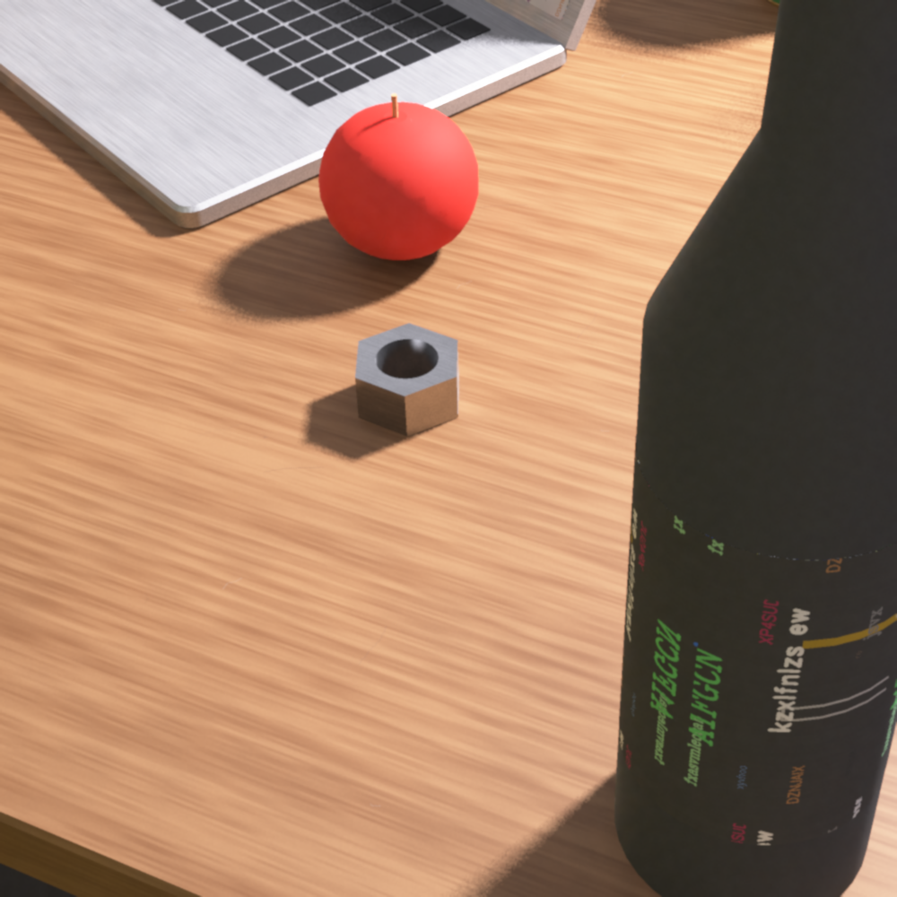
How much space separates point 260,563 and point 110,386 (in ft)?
0.396

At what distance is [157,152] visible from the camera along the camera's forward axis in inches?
30.78

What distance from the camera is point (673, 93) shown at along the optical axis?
83.0 centimetres

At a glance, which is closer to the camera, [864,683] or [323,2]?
[864,683]

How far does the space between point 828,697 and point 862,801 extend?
0.193 feet

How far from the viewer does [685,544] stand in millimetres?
401

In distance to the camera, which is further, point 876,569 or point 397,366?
point 397,366

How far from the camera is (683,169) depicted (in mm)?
780

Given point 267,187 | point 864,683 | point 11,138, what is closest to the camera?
point 864,683

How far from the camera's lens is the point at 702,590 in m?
0.406

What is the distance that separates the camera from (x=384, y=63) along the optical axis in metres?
0.834

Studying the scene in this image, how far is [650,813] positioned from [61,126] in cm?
48.7

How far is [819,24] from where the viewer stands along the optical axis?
0.327 meters

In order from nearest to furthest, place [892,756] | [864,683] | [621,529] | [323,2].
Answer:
[864,683] → [892,756] → [621,529] → [323,2]

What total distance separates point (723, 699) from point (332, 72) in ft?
1.608

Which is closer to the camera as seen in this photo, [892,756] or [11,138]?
[892,756]

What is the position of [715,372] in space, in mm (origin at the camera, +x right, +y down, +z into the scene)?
(58, -16, 368)

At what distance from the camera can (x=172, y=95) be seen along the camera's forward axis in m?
0.819

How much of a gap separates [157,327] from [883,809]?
35.2 centimetres

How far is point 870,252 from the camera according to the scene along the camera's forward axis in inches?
13.79

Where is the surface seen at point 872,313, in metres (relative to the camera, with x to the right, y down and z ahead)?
(0.088, -0.028, 0.354)

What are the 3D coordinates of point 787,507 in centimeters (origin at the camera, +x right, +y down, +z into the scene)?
(7.5, 1.3, 37.7)

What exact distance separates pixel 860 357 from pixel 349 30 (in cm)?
55.6
